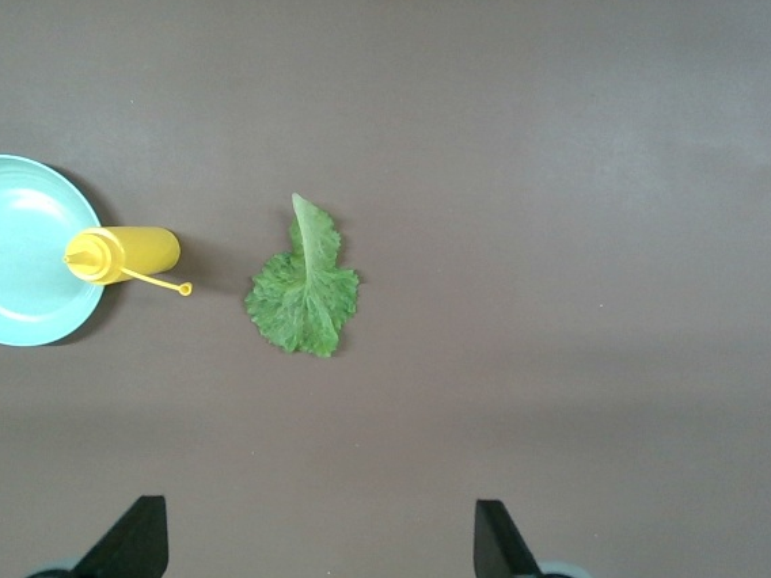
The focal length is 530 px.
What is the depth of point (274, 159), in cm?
54.9
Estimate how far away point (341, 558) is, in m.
0.635
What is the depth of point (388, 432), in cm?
60.4
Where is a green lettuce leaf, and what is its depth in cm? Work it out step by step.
Location: (306, 281)
Edge pixels: (279, 346), (336, 228)
Size in pixels = √((336 − 279)² + (346 − 228)²) = 131 px
Physical size ≈ 14.4 cm
Distance = focal length × physical size / size in pixels = 530 × 14.4 / 131 = 58.3 cm
